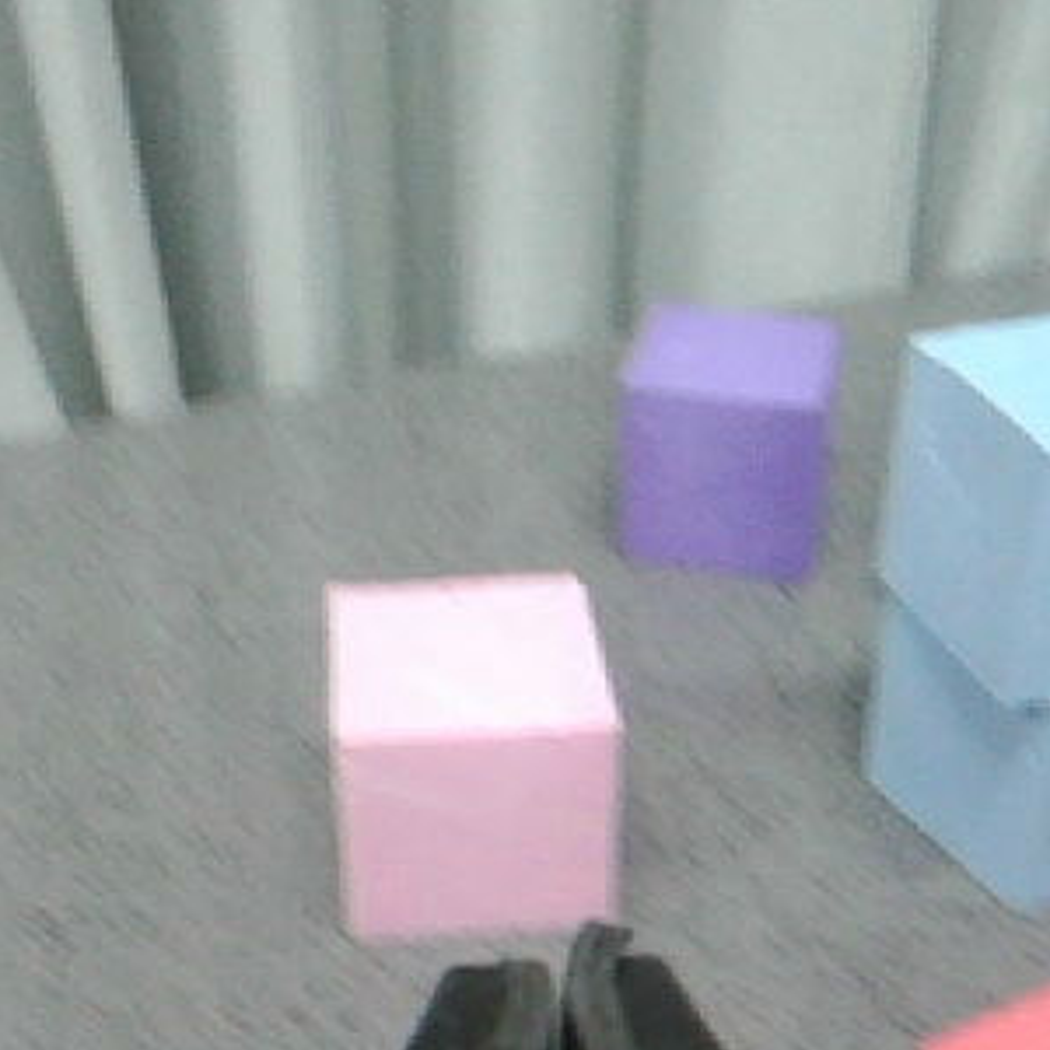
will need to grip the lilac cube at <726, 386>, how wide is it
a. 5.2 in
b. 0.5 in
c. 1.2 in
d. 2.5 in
d
